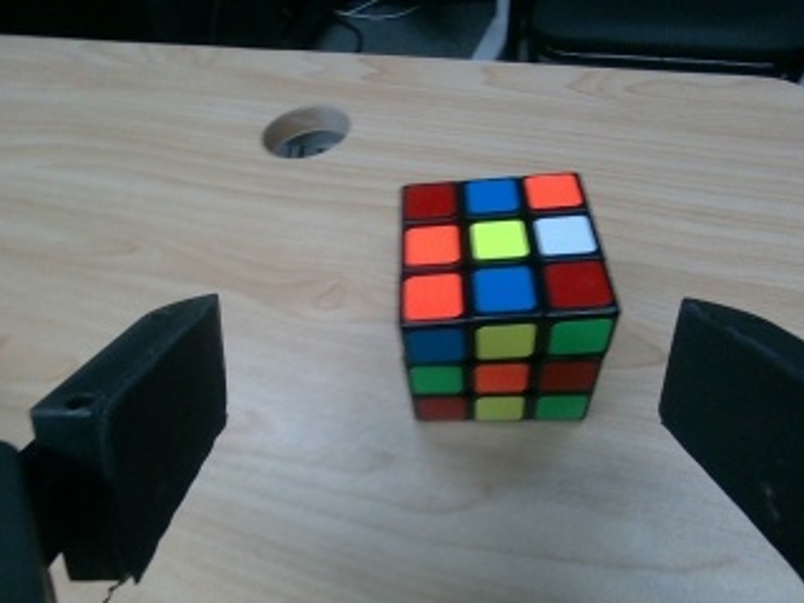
> What would you say the width of the colourful puzzle cube located at (508, 307) is? I need it in inches. A rough figure will do. Tell me briefly.
About 2 inches, judging by the image.
